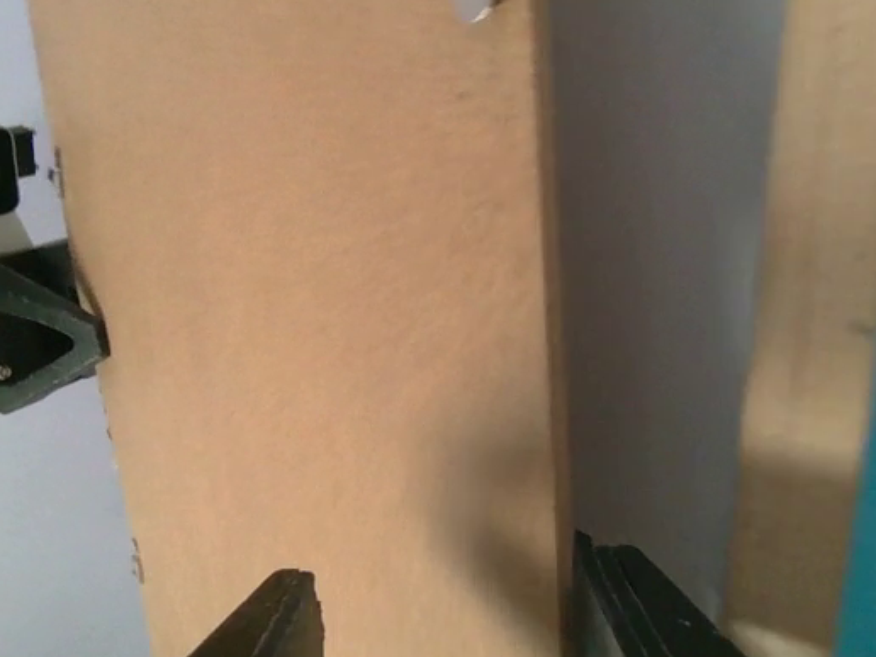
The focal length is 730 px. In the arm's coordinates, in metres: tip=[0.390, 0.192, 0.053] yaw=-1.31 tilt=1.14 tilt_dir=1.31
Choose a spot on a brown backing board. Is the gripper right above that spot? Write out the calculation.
Brown backing board: pixel (297, 126)
Going straight down, the gripper lands at: (536, 591)
Error right in the image ~ -0.050 m
Error up in the image ~ 0.077 m
Image right, in the arm's axes = (cos(yaw), sin(yaw)) = (cos(-1.31), sin(-1.31)) = (0.258, -0.966)
Image up, in the arm's axes = (-sin(yaw), cos(yaw)) = (0.966, 0.258)
Move = error right * image right + error up * image up = -0.050 * (0.258, -0.966) + 0.077 * (0.966, 0.258) = (0.061, 0.068) m
Goal = tip + move = (0.390, 0.192) + (0.061, 0.068) = (0.451, 0.260) m
Length of the move = sqrt(0.061**2 + 0.068**2) = 0.091 m
Lined up (within 0.02 m)? 0.091 >= 0.02, so no
